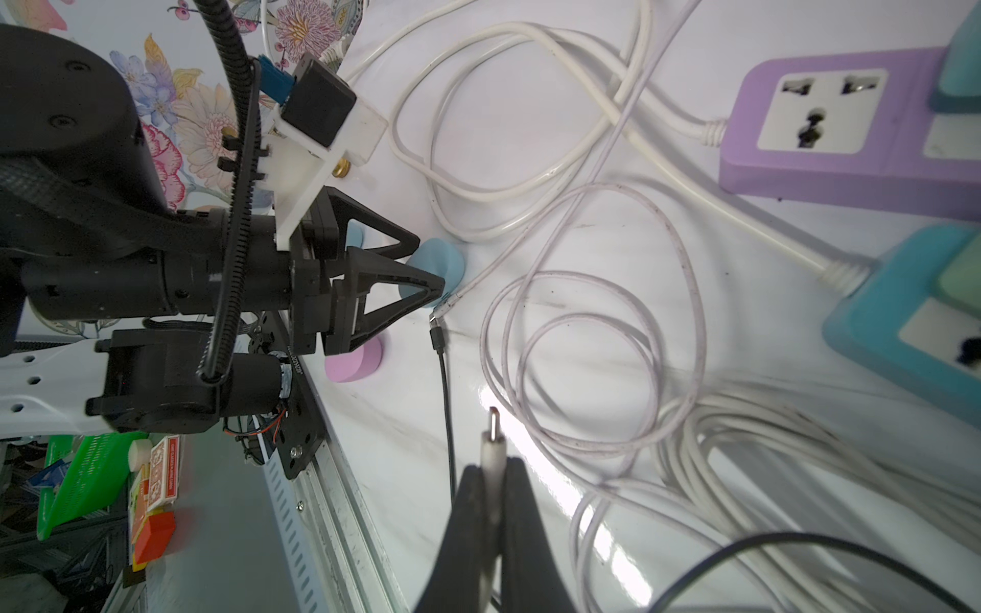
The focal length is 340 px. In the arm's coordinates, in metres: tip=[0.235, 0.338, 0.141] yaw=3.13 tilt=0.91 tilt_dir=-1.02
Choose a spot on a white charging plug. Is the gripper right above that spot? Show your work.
White charging plug: at (491, 440)
Going straight down, the gripper lands at: (595, 446)
Gap right in the picture: about 0.009 m (as if seen from straight overhead; perspective puts the point's pixel left of the landing spot)
Gap up in the picture: about 0.013 m
Picture right, in the arm's axes = (cos(yaw), sin(yaw)) = (cos(3.13), sin(3.13)) = (-1.000, 0.012)
Picture up, in the arm's axes = (-sin(yaw), cos(yaw)) = (-0.012, -1.000)
Move = gap right * picture right + gap up * picture up = 0.009 * (-1.000, 0.012) + 0.013 * (-0.012, -1.000) = (-0.009, -0.013) m
Target = tip + move = (0.235, 0.338) + (-0.009, -0.013) = (0.226, 0.325) m
Length of the move = sqrt((-0.009)^2 + (-0.013)^2) = 0.016 m
Lined up (within 0.02 m)? 0.016 < 0.02, so yes
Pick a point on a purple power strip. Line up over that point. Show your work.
Purple power strip: at (828, 132)
Going straight down, the gripper lands at: (595, 446)
Gap right in the picture: about 0.110 m
Gap up in the picture: about 0.121 m
Picture right, in the arm's axes = (cos(yaw), sin(yaw)) = (cos(3.13), sin(3.13)) = (-1.000, 0.012)
Picture up, in the arm's axes = (-sin(yaw), cos(yaw)) = (-0.012, -1.000)
Move = gap right * picture right + gap up * picture up = 0.110 * (-1.000, 0.012) + 0.121 * (-0.012, -1.000) = (-0.111, -0.120) m
Target = tip + move = (0.235, 0.338) + (-0.111, -0.120) = (0.124, 0.218) m
Length of the move = sqrt((-0.111)^2 + (-0.120)^2) = 0.163 m
Lined up already (within 0.02 m)? 0.163 >= 0.02, so no
